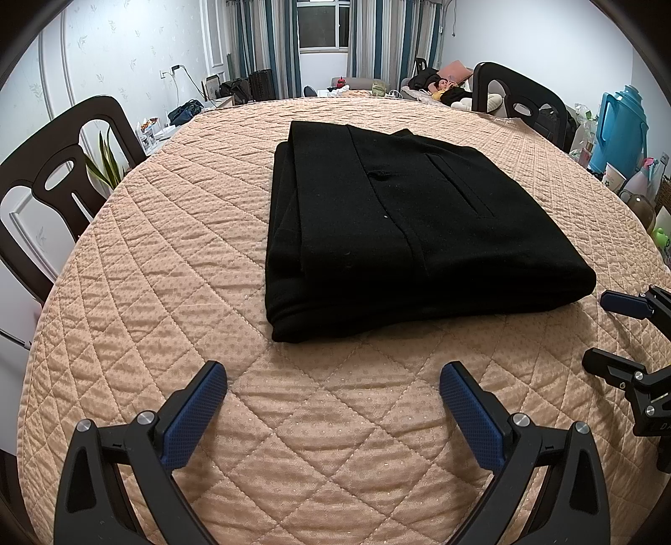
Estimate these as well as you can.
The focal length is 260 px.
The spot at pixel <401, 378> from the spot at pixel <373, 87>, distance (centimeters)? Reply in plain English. From the spot at pixel <401, 378> to the spot at pixel <373, 87> it is 181.7 cm.
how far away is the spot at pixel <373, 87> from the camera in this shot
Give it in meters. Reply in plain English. The distance between the lens and the spot at pixel <373, 87> is 1.293 m.
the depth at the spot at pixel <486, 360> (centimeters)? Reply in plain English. The distance from the camera to the spot at pixel <486, 360> is 11.1 cm.
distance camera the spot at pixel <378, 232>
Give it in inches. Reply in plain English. From where the picture was taken, the spot at pixel <378, 232> is about 4.7 in away.
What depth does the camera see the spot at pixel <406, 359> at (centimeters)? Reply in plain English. In camera coordinates, the spot at pixel <406, 359> has a depth of 11.3 cm.
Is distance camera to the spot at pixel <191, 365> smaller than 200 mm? yep
